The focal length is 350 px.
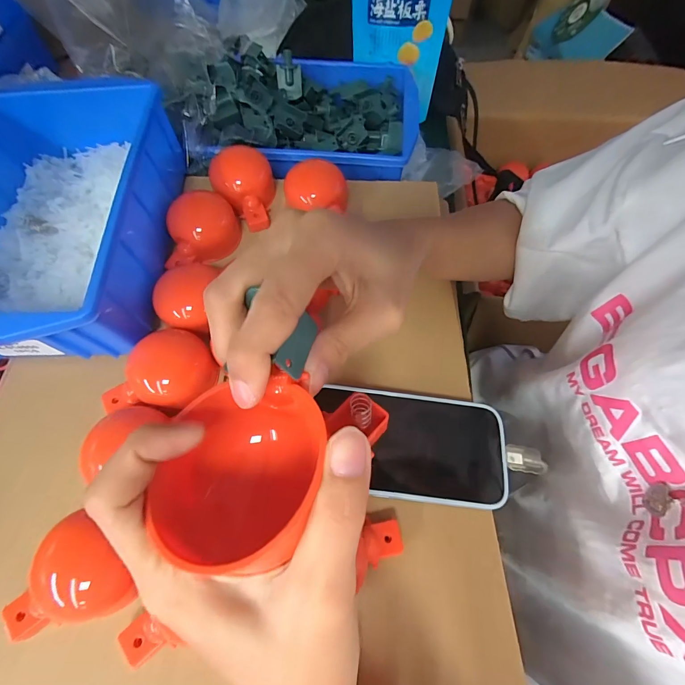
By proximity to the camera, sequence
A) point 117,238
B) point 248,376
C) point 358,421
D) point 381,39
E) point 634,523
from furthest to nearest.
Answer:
point 381,39 > point 117,238 > point 634,523 > point 358,421 > point 248,376

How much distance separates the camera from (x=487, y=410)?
0.27 metres

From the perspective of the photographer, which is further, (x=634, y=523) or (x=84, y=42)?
(x=84, y=42)

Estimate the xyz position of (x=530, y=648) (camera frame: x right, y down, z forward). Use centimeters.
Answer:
(14.6, 23.7, 27.4)

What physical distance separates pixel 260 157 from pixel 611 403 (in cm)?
35.0

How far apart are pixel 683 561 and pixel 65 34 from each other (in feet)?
2.71

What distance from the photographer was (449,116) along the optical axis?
0.51 metres

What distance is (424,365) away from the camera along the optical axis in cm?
29.5

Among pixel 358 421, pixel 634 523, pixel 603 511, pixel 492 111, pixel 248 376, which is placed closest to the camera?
pixel 248 376

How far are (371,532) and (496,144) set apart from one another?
0.72m

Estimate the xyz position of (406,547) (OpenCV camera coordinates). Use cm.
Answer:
(4.3, 13.9, 24.0)

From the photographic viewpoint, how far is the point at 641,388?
0.19 metres

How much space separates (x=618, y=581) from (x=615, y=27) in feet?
5.45

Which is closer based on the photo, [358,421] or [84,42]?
[358,421]

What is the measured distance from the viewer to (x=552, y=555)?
0.844 ft

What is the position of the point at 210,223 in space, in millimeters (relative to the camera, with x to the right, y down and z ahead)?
(-121, -109, 324)

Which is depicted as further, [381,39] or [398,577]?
[381,39]

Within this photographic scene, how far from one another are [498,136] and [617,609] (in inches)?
28.41

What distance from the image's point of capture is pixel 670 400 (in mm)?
177

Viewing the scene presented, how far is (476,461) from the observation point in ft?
0.85

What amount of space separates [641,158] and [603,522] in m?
0.22

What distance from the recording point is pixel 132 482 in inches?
4.26

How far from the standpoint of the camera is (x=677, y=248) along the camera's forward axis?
0.657ft
